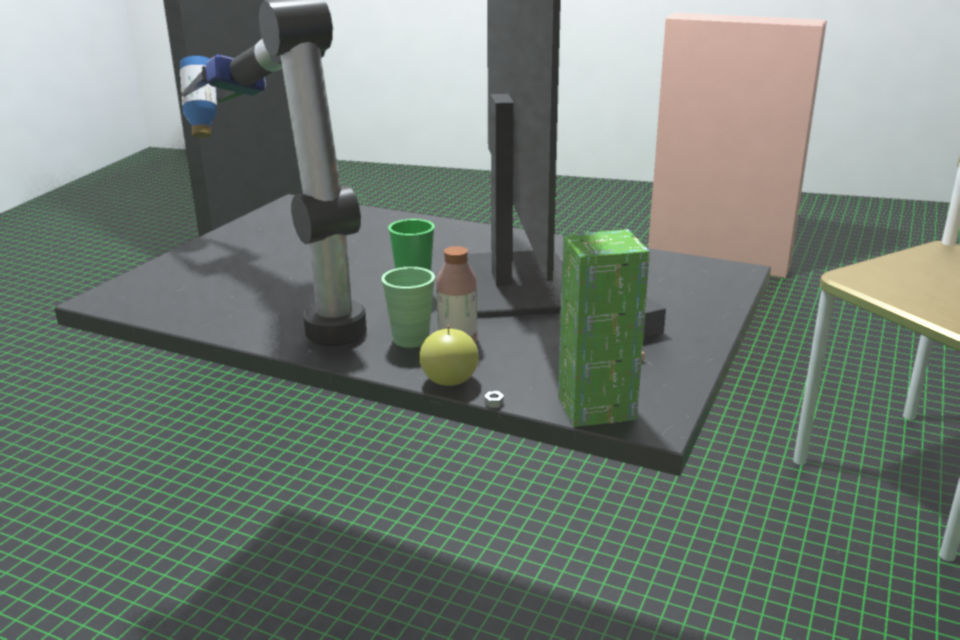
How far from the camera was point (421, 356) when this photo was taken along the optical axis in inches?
43.10

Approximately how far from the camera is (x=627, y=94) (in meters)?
3.915

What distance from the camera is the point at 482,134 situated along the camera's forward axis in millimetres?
4163

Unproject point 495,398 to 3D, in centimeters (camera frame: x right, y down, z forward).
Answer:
(1.8, 9.2, 107.6)

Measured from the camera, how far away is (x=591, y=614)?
167.9cm

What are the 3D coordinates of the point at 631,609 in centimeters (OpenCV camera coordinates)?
(27.9, 53.4, 169.0)

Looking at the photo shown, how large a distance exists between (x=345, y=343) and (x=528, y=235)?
279 mm

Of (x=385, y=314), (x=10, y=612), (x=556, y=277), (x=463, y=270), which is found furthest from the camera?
(x=10, y=612)

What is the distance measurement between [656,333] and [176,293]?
70.5cm

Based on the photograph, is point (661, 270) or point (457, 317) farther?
point (661, 270)

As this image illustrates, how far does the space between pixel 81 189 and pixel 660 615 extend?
3.329m

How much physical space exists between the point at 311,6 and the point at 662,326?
0.600 meters

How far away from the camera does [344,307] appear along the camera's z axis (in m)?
1.206

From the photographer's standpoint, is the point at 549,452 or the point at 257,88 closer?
the point at 257,88

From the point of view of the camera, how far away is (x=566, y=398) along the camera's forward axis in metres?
1.044

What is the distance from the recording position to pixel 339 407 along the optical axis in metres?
2.345

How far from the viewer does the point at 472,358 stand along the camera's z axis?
1.087 m
